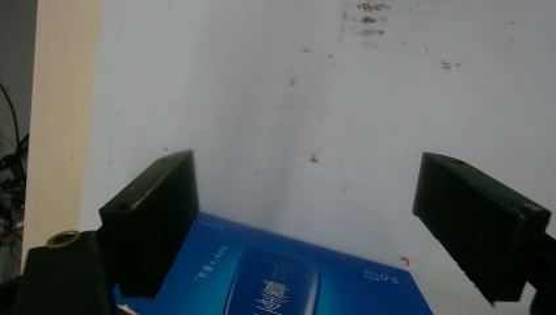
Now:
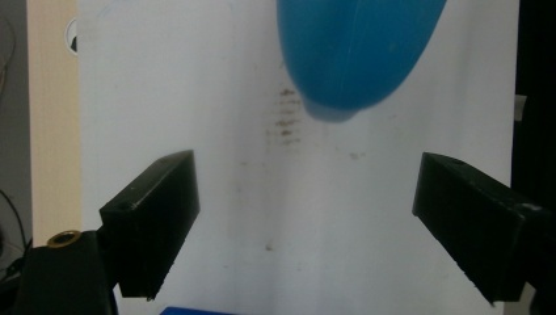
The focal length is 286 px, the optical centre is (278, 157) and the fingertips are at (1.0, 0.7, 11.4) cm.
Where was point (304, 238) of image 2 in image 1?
[360, 154]
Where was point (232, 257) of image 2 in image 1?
[269, 163]
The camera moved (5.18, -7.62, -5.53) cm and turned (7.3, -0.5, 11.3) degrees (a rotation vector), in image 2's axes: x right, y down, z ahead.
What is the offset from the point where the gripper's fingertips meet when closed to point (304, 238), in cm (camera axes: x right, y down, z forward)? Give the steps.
Match in image 1: (360, 154)
Lens distortion: small
Corrected for the turn = (360, 154) rotated by (-7.3, 0.5, -11.3) degrees = (364, 174)
Shift in y = 174 - 238 = -64 px
Pixels from centre = 174 - 157 = 17 px
Depth = (focal length · move down - pixels from centre · move ahead) / shift = (286 · (-7.62) - 17 · (-5.53)) / (-64) = (-2179.32 - (-94.01)) / (-64) = -2085.31 / (-64) = 32.6 cm
Right of the camera = (x - centre x) · depth / focal length = (304 - 278) · 32.6 / 286 = 3.0 cm
Down from the camera = (y - centre y) · depth / focal length = (238 - 157) · 32.6 / 286 = 9.2 cm
Offset = (right, down, depth) - fingertips = (3.0, 9.2, 32.6) - (1.0, 0.7, 11.4) = (2.0, 8.5, 21.2) cm
Between the fingers? no
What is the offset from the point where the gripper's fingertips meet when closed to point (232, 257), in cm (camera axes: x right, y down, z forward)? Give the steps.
Match in image 1: (269, 163)
Lens distortion: small
Corrected for the turn = (269, 163) rotated by (-7.3, 0.5, -11.3) degrees = (276, 201)
Shift in y = 201 - 257 = -56 px
Pixels from centre = 201 - 157 = 44 px
Depth = (focal length · move down - pixels from centre · move ahead) / shift = (286 · (-7.62) - 44 · (-5.53)) / (-56) = (-2179.32 - (-243.32)) / (-56) = -1936 / (-56) = 34.6 cm
Right of the camera = (x - centre x) · depth / focal length = (232 - 278) · 34.6 / 286 = -5.6 cm
Down from the camera = (y - centre y) · depth / focal length = (257 - 157) · 34.6 / 286 = 12.1 cm
Offset = (right, down, depth) - fingertips = (-5.6, 12.1, 34.6) - (1.0, 0.7, 11.4) = (-6.6, 11.4, 23.2) cm
Between the fingers? no
